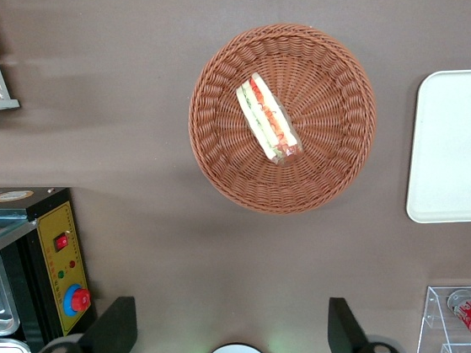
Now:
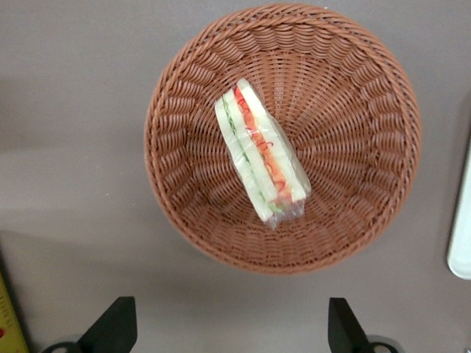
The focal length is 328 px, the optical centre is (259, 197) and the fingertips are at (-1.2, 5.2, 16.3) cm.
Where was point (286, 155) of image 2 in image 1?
[284, 119]
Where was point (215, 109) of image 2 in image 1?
[236, 93]
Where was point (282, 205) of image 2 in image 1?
[282, 149]
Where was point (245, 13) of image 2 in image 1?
[258, 29]
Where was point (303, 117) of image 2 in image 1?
[296, 99]
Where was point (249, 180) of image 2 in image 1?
[261, 135]
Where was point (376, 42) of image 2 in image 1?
[342, 47]
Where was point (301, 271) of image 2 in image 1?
[296, 211]
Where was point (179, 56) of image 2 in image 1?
[215, 57]
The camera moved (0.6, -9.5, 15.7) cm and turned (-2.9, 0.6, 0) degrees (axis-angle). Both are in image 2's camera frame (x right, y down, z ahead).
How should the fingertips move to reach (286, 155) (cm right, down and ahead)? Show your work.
Match in image 1: (284, 119)
Lens distortion: small
Corrected for the turn = (284, 119) rotated by (2.9, -0.6, 0) degrees = (281, 101)
Disparity in y = 101 - 155 = -54 px
Pixels from centre = 101 - 197 = -96 px
Depth = (focal length · move down - pixels from centre · move ahead) / disparity = (328 · (-9.5) - (-96) · 15.7) / (-54) = (-3116 - (-1507.2)) / (-54) = -1608.8 / (-54) = 29.8 cm
Right of the camera = (x - centre x) · depth / focal length = (286 - 259) · 29.8 / 328 = 2.5 cm
Down from the camera = (y - centre y) · depth / focal length = (155 - 197) · 29.8 / 328 = -3.8 cm
From the fingertips = (right, down, depth) - fingertips = (2.5, -3.8, 29.8) - (-1.2, 5.2, 16.3) = (3.7, -9.0, 13.5) cm
Between the fingers? no
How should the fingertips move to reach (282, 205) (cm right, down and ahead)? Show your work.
Match in image 1: (282, 149)
Lens distortion: small
Corrected for the turn = (282, 149) rotated by (2.9, -0.6, 0) degrees = (279, 132)
Disparity in y = 132 - 205 = -73 px
Pixels from centre = 132 - 197 = -65 px
Depth = (focal length · move down - pixels from centre · move ahead) / disparity = (328 · (-9.5) - (-65) · 15.7) / (-73) = (-3116 - (-1020.5)) / (-73) = -2095.5 / (-73) = 28.7 cm
Right of the camera = (x - centre x) · depth / focal length = (282 - 259) · 28.7 / 328 = 2.0 cm
Down from the camera = (y - centre y) · depth / focal length = (205 - 197) · 28.7 / 328 = 0.7 cm
From the fingertips = (right, down, depth) - fingertips = (2.0, 0.7, 28.7) - (-1.2, 5.2, 16.3) = (3.2, -4.5, 12.4) cm
Between the fingers? no
